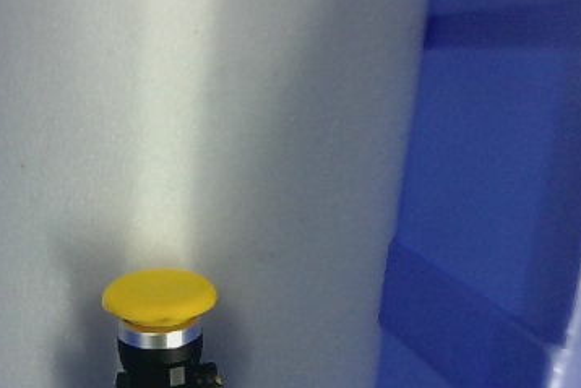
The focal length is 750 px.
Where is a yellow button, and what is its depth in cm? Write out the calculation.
Pixel: (166, 299)
Edges: (103, 299), (216, 299)
Span in the image = 216 − 103 = 113 px
Physical span ≈ 3.8 cm
Depth = focal length × physical span ÷ span in the image = 750 × 3.8 ÷ 113 = 25.2 cm
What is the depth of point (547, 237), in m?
0.202
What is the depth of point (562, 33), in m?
0.201
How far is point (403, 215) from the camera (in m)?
0.285
